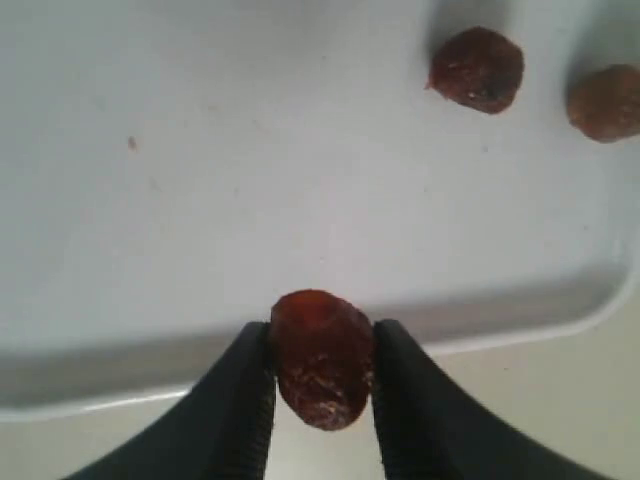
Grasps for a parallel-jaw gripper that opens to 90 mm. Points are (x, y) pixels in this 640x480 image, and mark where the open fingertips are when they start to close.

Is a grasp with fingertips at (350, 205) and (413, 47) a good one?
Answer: No

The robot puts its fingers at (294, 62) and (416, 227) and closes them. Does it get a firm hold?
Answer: No

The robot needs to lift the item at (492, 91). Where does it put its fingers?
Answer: [[405, 34], [524, 102]]

